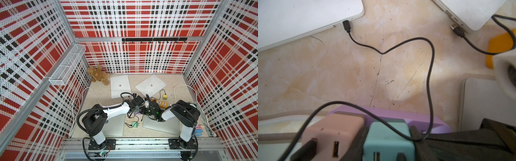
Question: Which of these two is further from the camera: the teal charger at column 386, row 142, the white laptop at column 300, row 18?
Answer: the white laptop

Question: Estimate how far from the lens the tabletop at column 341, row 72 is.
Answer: about 0.148 metres

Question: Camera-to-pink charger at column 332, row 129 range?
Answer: about 0.075 metres

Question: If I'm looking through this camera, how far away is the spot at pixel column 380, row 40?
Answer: about 0.149 metres

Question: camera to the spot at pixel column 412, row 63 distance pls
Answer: about 0.147 metres

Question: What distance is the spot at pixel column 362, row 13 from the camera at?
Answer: about 0.141 metres

